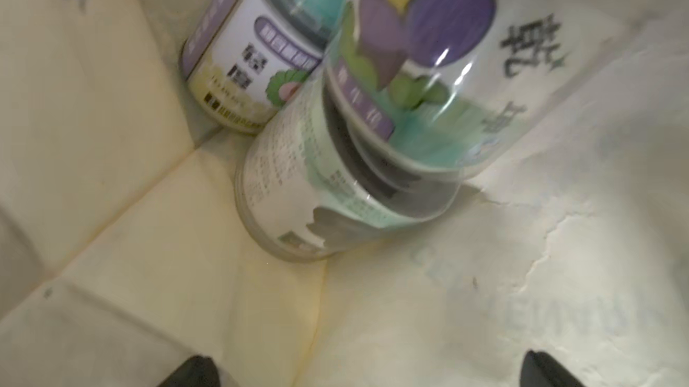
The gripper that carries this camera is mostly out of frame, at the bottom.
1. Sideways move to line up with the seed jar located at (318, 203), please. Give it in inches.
0.9 in left, approximately.
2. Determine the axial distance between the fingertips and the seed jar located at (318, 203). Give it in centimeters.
6.4 cm ahead.
